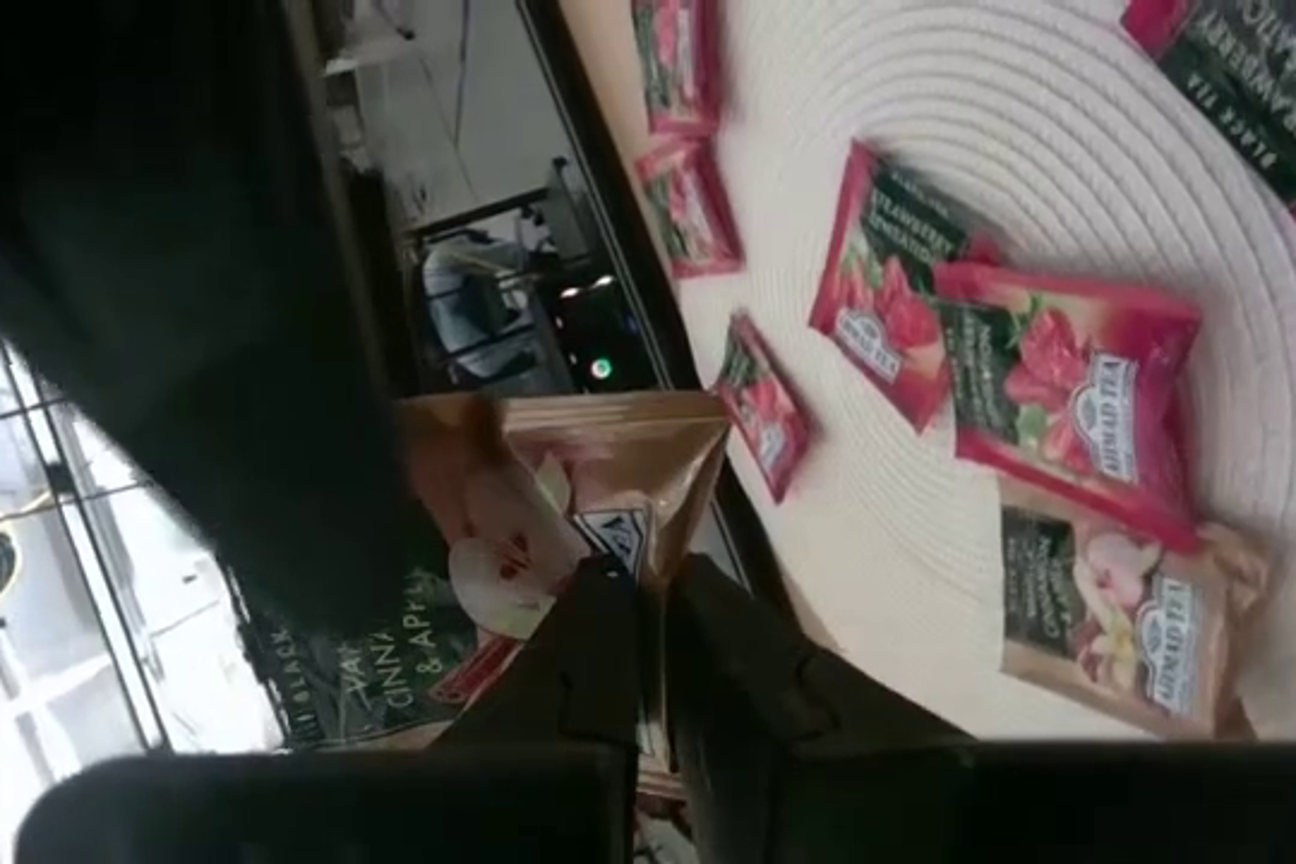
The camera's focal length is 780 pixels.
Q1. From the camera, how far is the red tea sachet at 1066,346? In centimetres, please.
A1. 19.3 centimetres

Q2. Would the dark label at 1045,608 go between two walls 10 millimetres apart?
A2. nope

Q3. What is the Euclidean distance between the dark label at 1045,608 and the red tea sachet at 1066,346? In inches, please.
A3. 3.5 inches

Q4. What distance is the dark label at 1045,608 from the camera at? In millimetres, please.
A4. 236 millimetres

